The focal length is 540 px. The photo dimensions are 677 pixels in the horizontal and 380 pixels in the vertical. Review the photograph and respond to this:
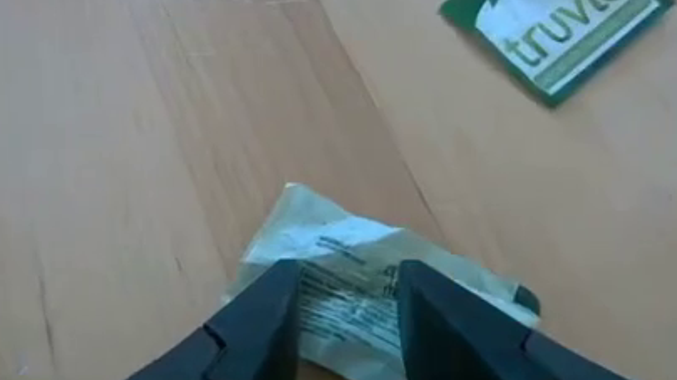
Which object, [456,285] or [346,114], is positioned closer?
[456,285]

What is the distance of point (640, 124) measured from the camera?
137 mm

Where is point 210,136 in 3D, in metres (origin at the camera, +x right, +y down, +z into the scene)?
(-0.029, -0.012, 0.121)

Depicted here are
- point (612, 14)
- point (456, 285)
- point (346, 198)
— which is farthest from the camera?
point (612, 14)

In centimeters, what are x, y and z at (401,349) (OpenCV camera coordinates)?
(1.2, 3.0, 10.3)

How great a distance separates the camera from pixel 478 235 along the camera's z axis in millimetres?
119

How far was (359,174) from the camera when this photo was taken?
12.2 cm

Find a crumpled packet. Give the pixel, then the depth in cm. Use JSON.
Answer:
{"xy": [339, 287], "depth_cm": 10.3}

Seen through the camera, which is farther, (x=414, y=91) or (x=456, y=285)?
(x=414, y=91)

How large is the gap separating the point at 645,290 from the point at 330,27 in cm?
9.3

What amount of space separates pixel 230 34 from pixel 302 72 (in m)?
0.02

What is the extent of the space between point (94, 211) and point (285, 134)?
4.5cm

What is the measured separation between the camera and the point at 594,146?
133 millimetres

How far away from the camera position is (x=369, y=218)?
4.63 inches

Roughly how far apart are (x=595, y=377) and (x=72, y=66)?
0.12m

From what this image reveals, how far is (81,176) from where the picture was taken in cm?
11.3

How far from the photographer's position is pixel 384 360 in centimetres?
10.0

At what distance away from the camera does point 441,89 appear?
0.13 meters
